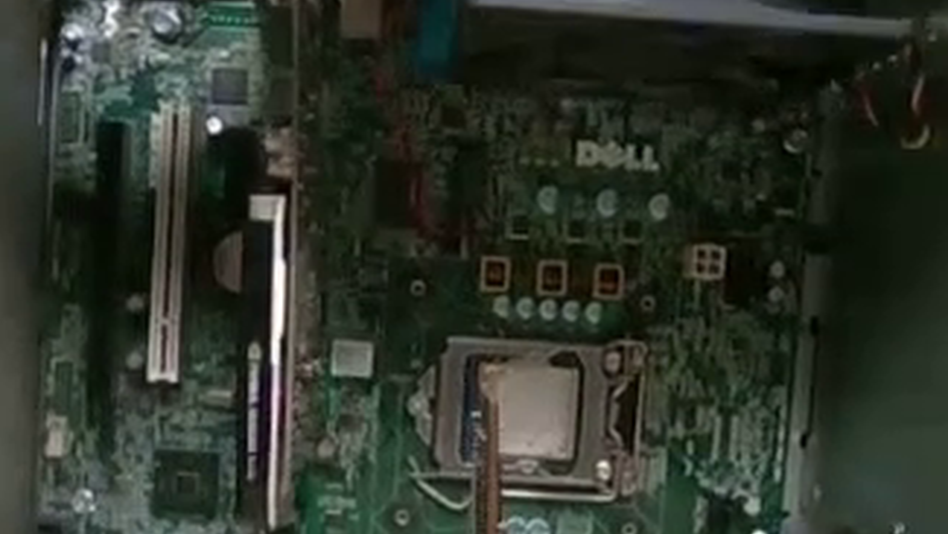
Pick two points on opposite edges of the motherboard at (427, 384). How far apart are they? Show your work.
Real size ≈ 24.4 cm
Edge pixels: (45, 362), (787, 406)
Size in pixels = √((787 - 45)² + (406 - 362)²) = 743 px
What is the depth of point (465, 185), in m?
0.372
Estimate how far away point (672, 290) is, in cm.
37.7
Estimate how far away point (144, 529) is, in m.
0.383
